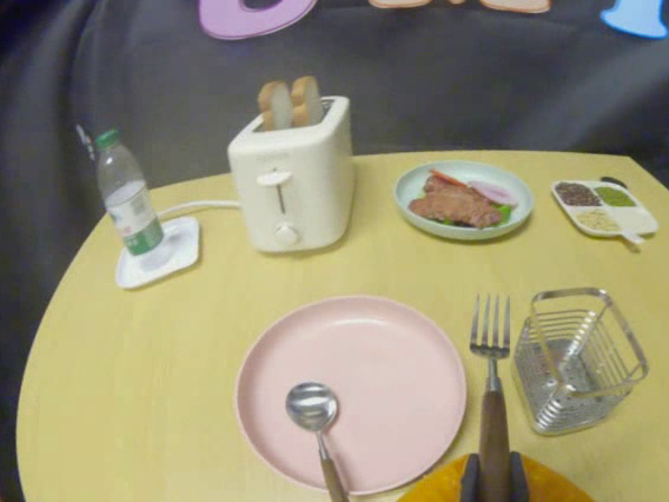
Relative to the camera, is the surface at x=587, y=397 farther off than the plate at x=349, y=387?
Answer:
no
Given the surface at x=196, y=146 and the spoon at x=317, y=421, return the one closer to the camera. Tell me briefly.
Answer:
The spoon at x=317, y=421 is nearer the lens.
Is it the case that the surface at x=357, y=107 lies farther from the camera than the surface at x=258, y=423?
Answer:
yes
In this picture, how far from the camera is the surface at x=428, y=32 in centimetres? No need to be exact. Tell me briefly.
Answer:
I'd say 63 centimetres.
what is distance of the surface at x=389, y=99 to the camera
Measure in centimetres. No need to be exact. Tell me briefly.
Answer:
The depth is 74 centimetres.
Camera distance of the surface at x=196, y=389 in centimetres? No need to be exact. Tell me briefly.
Answer:
Estimated at 35 centimetres.
Straight-line distance, the spoon at x=317, y=421 to the plate at x=349, y=387 in centimetres? No need to be exact. Tell me briefly.
Answer:
That's roughly 5 centimetres.
The surface at x=428, y=32 to the surface at x=196, y=389, how far in centimetres? No need to be exact. Tell me briefly.
Answer:
Close to 75 centimetres.
